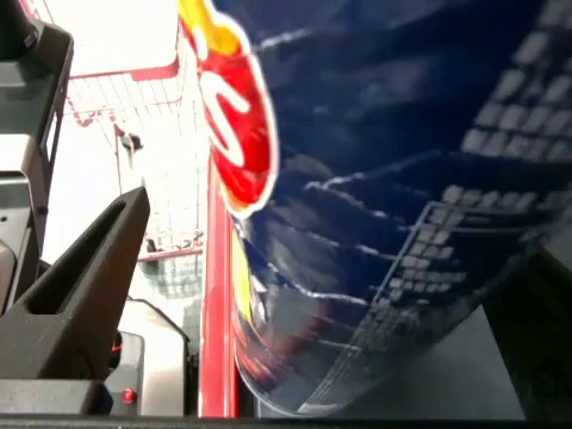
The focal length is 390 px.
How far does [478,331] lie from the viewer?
0.691 ft

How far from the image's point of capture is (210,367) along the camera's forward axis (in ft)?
0.67

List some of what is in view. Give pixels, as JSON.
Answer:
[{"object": "wire cart", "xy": [150, 179]}, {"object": "can", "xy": [387, 179]}]

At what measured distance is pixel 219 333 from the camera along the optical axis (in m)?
0.21

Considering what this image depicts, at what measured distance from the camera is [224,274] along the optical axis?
0.23 m

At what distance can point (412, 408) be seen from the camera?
189 mm

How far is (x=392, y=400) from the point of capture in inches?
7.45

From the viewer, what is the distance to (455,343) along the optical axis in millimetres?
207
